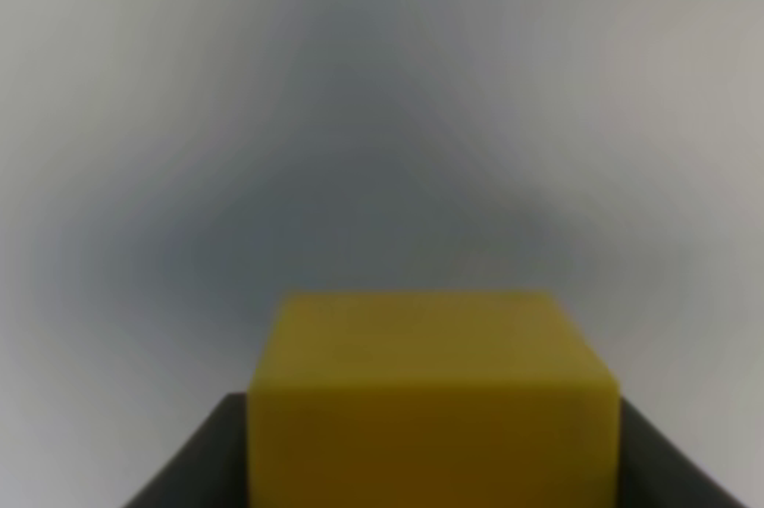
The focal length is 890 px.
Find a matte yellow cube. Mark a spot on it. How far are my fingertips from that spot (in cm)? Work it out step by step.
Where the fingertips would meet: pixel (429, 426), depth: about 12.4 cm
Matte yellow cube: pixel (428, 423), depth: about 10.1 cm
Forward = object depth - fingertip depth = 10.1 - 12.4 = -2.3 cm
Right of the fingertips: about -0.1 cm
Down from the fingertips: about -0.6 cm
Straight-line distance = sqrt(forward^2 + right^2 + down^2) = sqrt((-2.3)^2 + (-0.1)^2 + (-0.6)^2) = 2.4 cm
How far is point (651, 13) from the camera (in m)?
0.192
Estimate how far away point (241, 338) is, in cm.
20.4
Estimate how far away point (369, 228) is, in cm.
20.0
